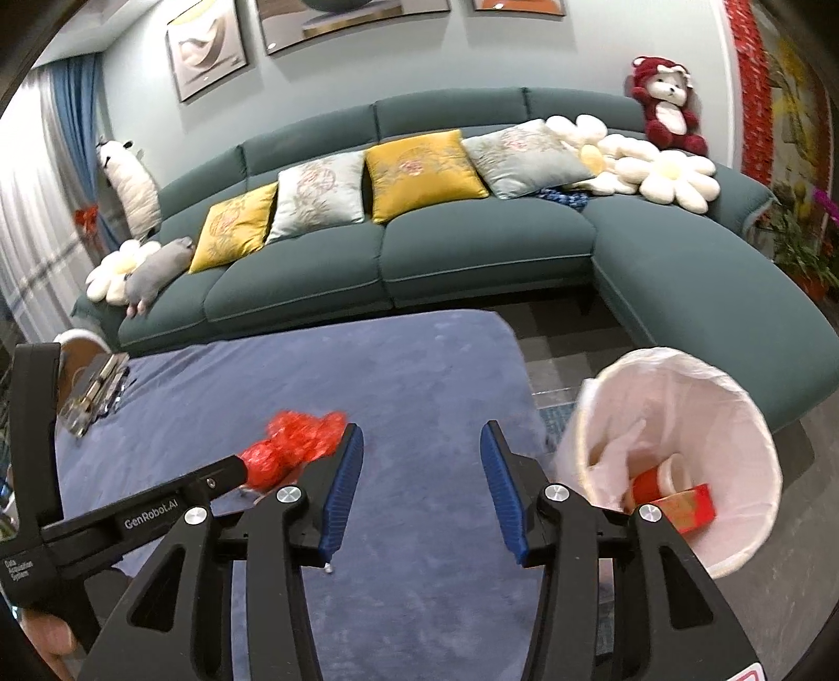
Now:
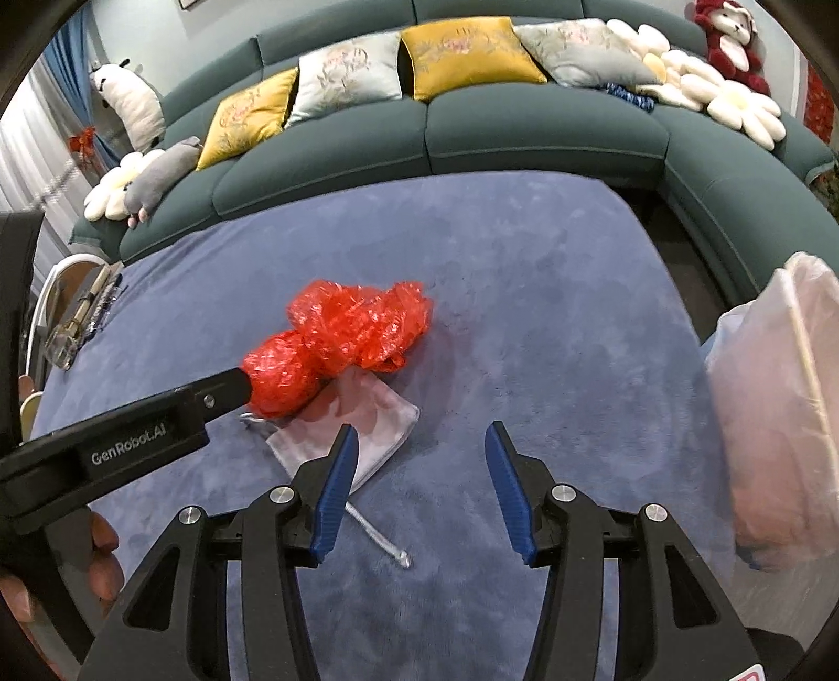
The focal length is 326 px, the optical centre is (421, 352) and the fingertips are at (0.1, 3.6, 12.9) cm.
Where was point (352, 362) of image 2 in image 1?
[301, 459]
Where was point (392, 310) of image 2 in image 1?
[324, 431]
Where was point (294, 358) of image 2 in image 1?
[270, 455]
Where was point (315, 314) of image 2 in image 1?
[281, 432]
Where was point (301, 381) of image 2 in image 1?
[274, 468]
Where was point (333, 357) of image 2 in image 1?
[291, 456]
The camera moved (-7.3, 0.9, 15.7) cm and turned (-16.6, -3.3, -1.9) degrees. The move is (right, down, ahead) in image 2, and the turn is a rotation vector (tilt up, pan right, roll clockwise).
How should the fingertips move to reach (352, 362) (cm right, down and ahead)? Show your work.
Match in image 1: (301, 459)
Lens distortion: too large to triangulate
Depth by eye ≈ 19.6 cm
Right of the camera ≈ -4.3 cm
Down from the camera ≈ 0.6 cm
From the fingertips = (right, down, depth) − fingertips = (-4.3, 0.6, 19.6) − (0.1, 3.6, 12.9) = (-4.4, -3.0, 6.7) cm
Would closing now pinch that exact spot? no
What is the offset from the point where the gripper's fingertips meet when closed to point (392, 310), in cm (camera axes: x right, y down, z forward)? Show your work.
Match in image 1: (324, 431)
Lens distortion: too large to triangulate
Depth by eye ≈ 20.9 cm
Right of the camera = (x − centre x) × depth / focal length = (392 − 421) × 20.9 / 326 = -1.9 cm
Down from the camera = (y − centre y) × depth / focal length = (310 − 352) × 20.9 / 326 = -2.7 cm
From the fingertips = (right, down, depth) − fingertips = (-1.9, -2.7, 20.9) − (0.1, 3.6, 12.9) = (-2.0, -6.3, 8.0) cm
Would closing now pinch that exact spot? no
